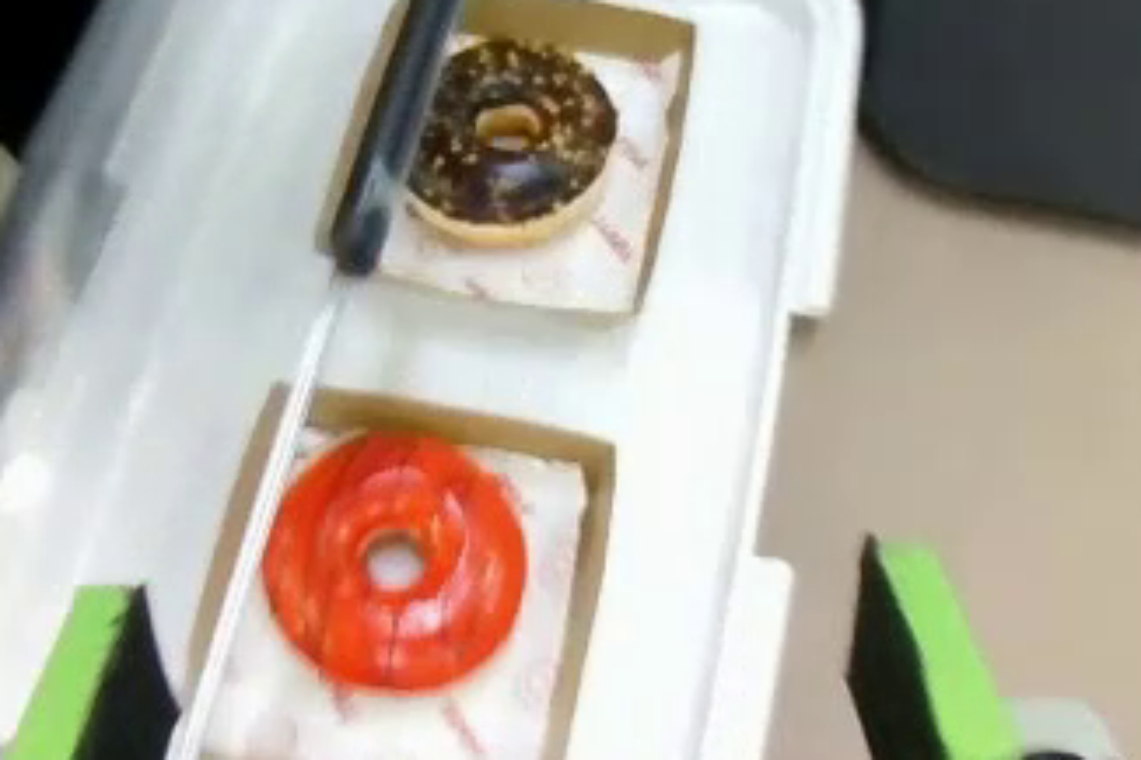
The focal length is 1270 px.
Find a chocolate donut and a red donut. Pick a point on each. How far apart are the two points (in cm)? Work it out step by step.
Chocolate donut: at (523, 124), depth ≈ 51.9 cm
Red donut: at (383, 488), depth ≈ 43.6 cm
Gap in the image plane ≈ 14.4 cm
Depth gap = 51.9 - 43.6 = 8.3 cm
Straight-line distance = √(gap in the image plane² + depth gap²) = √(14.4² + 8.3²) = 16.6 cm
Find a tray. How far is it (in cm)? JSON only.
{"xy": [96, 474], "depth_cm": 48.1}
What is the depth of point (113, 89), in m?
0.536
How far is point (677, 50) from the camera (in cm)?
53.9
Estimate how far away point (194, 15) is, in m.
0.573
